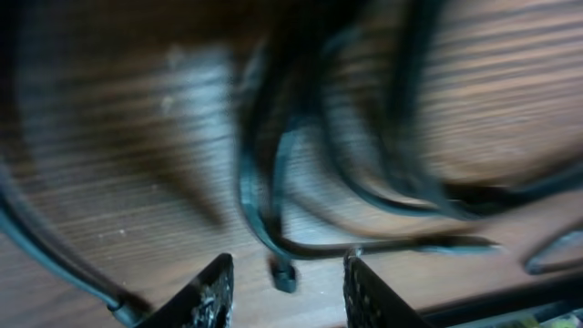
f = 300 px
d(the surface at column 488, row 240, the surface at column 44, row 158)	17.6 cm
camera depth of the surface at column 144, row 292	12.3 cm
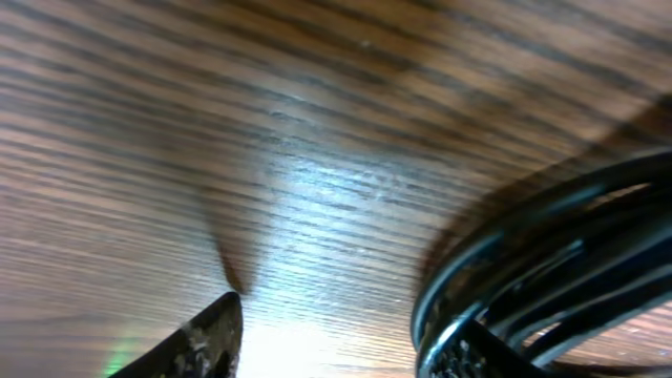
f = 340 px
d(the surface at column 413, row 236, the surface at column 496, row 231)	1.7 cm
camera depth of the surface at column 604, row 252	6.9 cm
